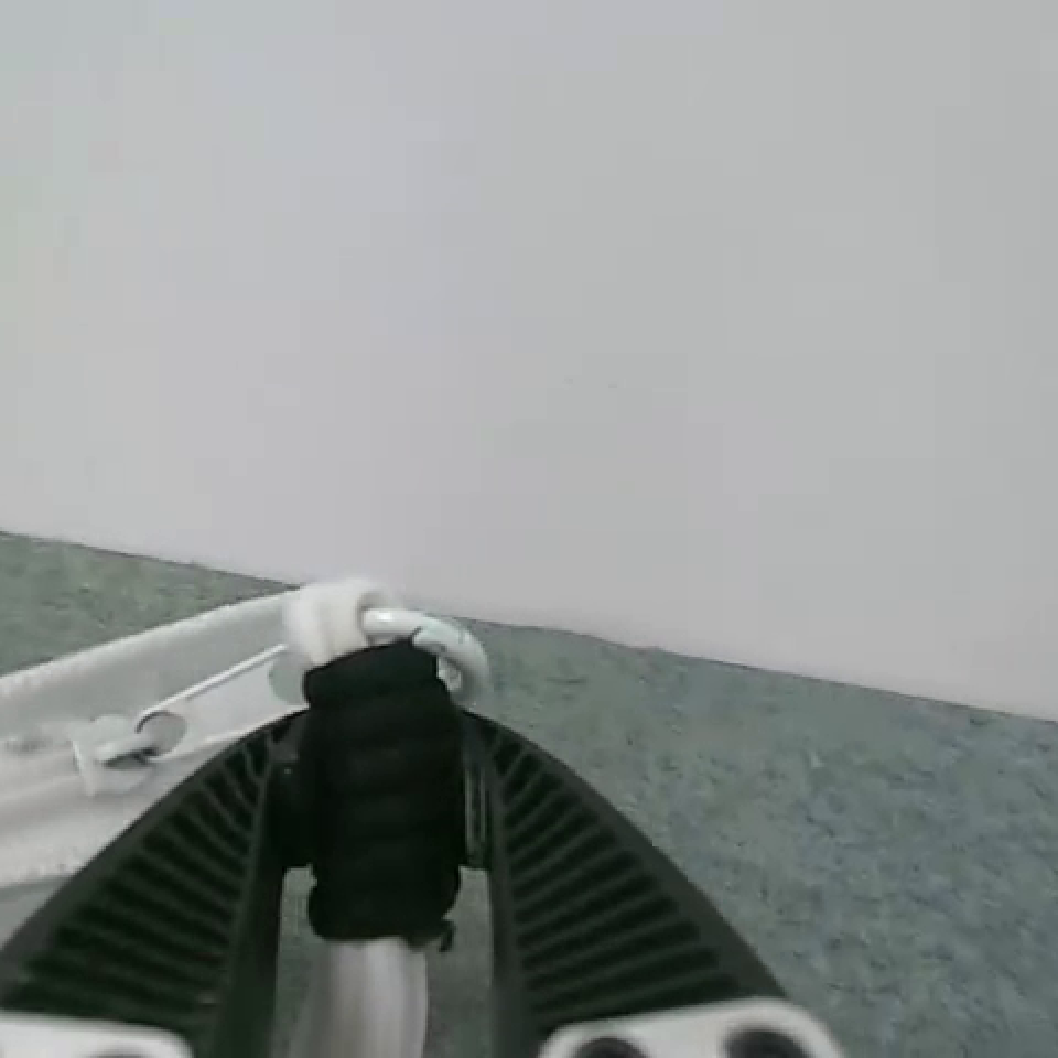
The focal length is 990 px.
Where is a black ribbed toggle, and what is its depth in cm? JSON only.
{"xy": [380, 754], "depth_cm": 11.8}
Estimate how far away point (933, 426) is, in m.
0.43
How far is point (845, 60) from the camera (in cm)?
36.4
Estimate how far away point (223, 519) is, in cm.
45.1
